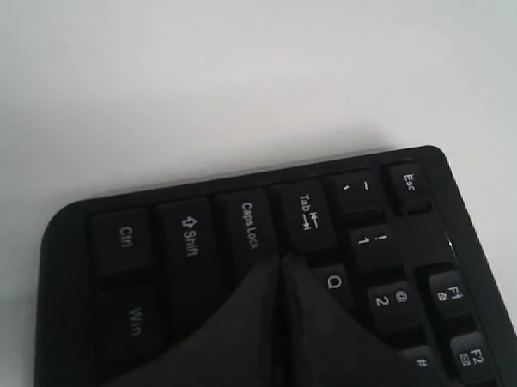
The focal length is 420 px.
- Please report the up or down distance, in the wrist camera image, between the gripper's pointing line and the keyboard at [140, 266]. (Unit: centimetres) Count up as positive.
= +0.8
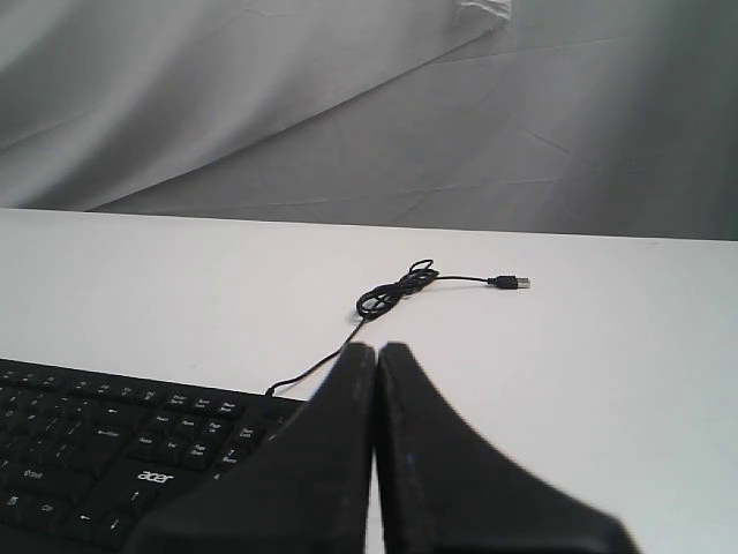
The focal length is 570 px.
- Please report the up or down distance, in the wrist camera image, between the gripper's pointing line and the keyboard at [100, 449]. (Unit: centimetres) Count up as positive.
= -17.0
